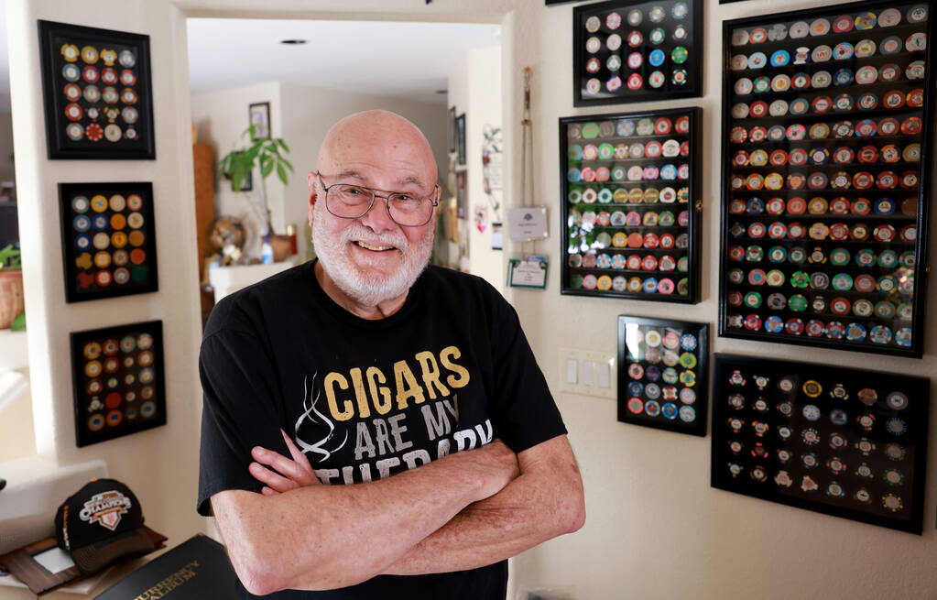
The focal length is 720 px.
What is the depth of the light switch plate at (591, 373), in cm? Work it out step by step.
Edges: (558, 373), (617, 373)
Physical size ≈ 16.9 cm
Size in pixels = 617 - 558 = 59 px
Depth = focal length × physical size / size in pixels = 720 × 16.9 / 59 = 206.2 cm
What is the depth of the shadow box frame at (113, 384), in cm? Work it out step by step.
Edges: (116, 325), (116, 438)
Physical size ≈ 33.5 cm
Size in pixels = 438 - 325 = 113 px
Depth = focal length × physical size / size in pixels = 720 × 33.5 / 113 = 213.5 cm
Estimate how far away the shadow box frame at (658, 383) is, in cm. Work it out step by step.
Edges: (663, 318), (663, 430)
Physical size ≈ 29.7 cm
Size in pixels = 430 - 318 = 112 px
Depth = focal length × physical size / size in pixels = 720 × 29.7 / 112 = 190.9 cm
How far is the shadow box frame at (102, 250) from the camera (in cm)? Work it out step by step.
Edges: (108, 182), (108, 298)
Physical size ≈ 33.1 cm
Size in pixels = 298 - 182 = 116 px
Depth = focal length × physical size / size in pixels = 720 × 33.1 / 116 = 205.4 cm
